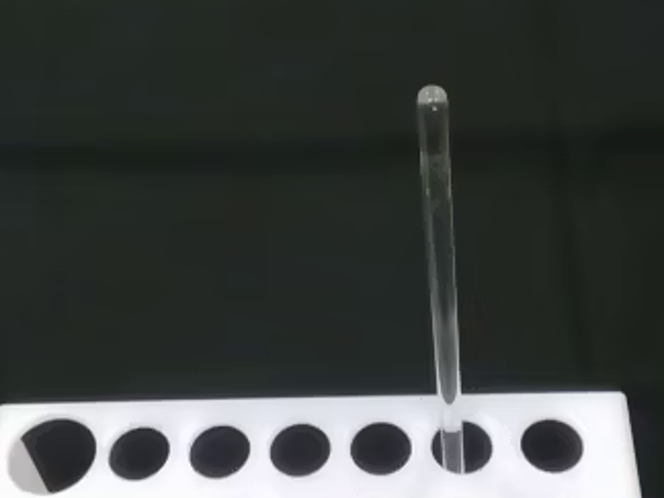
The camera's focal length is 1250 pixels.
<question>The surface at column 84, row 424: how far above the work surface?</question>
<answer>Approx. 8.6 cm</answer>
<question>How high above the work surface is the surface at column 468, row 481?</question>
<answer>Approx. 8.8 cm</answer>
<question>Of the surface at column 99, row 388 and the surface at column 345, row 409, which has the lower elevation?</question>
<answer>The surface at column 99, row 388</answer>
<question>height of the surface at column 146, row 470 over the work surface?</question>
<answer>Approx. 8.3 cm</answer>
